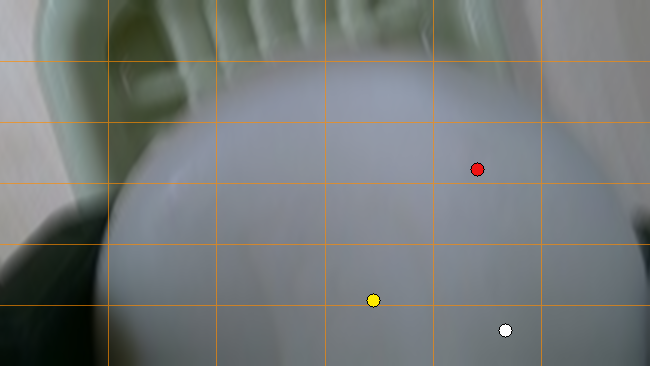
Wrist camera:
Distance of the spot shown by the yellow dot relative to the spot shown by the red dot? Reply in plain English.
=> It's about 17 millimeters.
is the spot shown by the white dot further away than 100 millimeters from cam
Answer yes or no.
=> no
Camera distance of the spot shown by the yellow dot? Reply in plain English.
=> Close to 68 millimeters.
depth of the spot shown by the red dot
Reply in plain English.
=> Depth: 68 millimeters.
